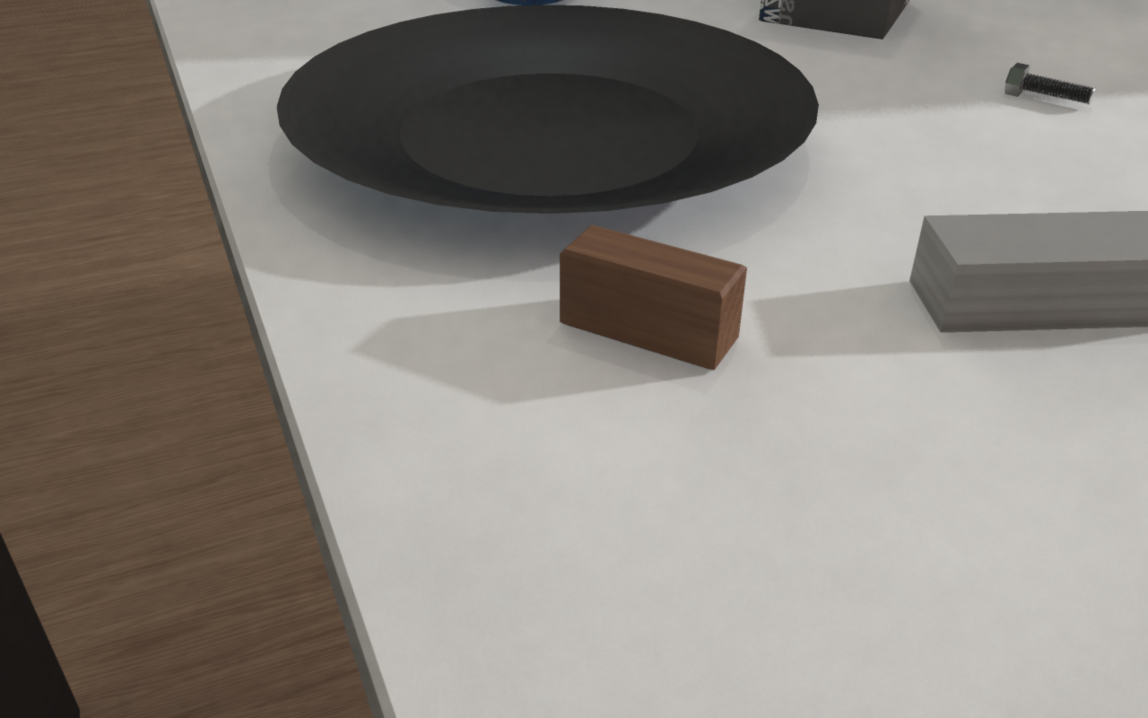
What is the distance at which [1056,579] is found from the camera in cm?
23.4

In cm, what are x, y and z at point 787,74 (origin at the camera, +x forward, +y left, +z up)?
(43.1, -8.9, 11.8)

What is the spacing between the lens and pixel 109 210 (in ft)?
6.605

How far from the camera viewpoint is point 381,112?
1.403ft

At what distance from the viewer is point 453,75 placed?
1.523 ft

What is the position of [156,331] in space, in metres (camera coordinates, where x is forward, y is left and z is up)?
(1.680, 0.676, 0.044)

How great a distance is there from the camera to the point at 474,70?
47.0 cm

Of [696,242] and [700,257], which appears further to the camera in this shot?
[696,242]

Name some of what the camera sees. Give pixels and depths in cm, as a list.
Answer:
- block (652, 295): 29.2 cm
- plate (547, 109): 44.0 cm

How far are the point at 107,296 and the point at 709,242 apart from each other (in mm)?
1640

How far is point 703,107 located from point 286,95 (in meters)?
0.170

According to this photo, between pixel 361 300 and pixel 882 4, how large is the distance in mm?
330

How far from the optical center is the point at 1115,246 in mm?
309

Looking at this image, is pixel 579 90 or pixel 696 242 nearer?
pixel 696 242

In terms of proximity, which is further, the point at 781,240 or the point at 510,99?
the point at 510,99

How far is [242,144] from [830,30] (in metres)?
0.301

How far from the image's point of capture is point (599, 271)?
11.69 inches

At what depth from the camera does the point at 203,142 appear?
0.421 meters
